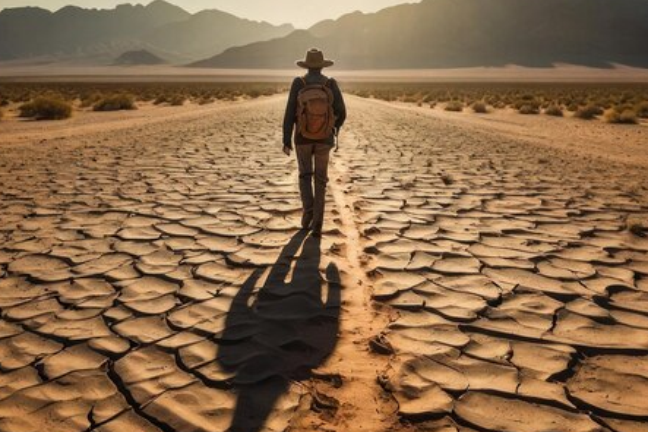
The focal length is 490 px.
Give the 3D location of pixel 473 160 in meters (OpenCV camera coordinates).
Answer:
(2.84, -1.06, 9.23)

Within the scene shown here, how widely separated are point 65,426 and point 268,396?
2.85 ft

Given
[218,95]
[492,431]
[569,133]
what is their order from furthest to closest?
1. [218,95]
2. [569,133]
3. [492,431]

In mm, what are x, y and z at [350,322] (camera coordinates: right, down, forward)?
(168, 672, 3084)

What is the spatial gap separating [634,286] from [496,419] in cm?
215

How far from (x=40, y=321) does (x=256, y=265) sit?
155 centimetres

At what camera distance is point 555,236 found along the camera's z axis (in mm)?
4748

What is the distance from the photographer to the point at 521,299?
11.0 ft

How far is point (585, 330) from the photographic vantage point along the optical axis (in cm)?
294

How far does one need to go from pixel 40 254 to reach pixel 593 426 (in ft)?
13.8

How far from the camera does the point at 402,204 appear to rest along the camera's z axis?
19.7 feet

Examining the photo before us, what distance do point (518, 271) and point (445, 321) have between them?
1146 millimetres

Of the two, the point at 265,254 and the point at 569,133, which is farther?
the point at 569,133

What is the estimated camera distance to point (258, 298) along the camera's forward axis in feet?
11.3

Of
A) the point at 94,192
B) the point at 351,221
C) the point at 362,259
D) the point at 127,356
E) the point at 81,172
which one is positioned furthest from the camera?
the point at 81,172

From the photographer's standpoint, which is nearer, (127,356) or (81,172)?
(127,356)

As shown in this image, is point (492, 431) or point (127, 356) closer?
point (492, 431)

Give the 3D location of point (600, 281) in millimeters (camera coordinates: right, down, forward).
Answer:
(2111, 502, 3665)

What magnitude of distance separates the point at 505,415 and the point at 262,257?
252cm

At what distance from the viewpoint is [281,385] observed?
2427 mm

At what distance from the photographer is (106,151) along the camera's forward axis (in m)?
9.91

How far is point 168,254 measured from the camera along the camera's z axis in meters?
4.27

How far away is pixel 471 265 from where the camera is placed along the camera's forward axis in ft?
13.1
